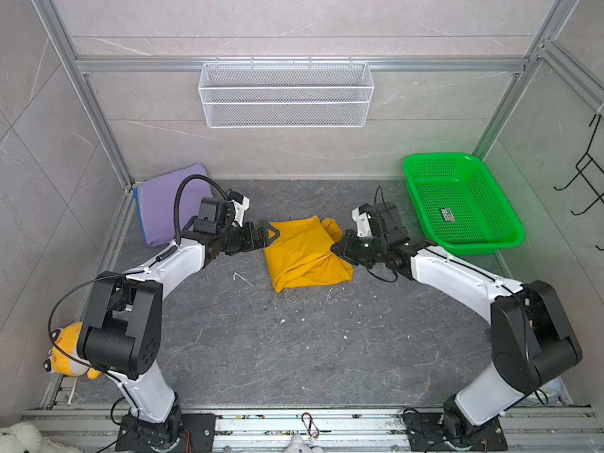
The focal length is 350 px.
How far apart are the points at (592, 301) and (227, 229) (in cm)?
81.4
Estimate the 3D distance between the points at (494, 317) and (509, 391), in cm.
13.8
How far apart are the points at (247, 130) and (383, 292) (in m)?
0.631
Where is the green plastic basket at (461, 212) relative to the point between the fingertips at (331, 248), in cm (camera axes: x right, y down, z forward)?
44.8, -9.1, 23.1
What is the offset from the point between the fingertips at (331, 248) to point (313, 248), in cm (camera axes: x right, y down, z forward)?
-3.8, 1.1, 9.9
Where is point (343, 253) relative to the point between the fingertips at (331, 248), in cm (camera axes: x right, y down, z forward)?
0.9, -0.2, -11.1
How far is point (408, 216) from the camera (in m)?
1.138
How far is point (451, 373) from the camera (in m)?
0.833
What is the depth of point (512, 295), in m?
0.489
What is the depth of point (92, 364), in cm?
49.4
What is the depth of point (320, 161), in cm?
121.3
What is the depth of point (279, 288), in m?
0.945
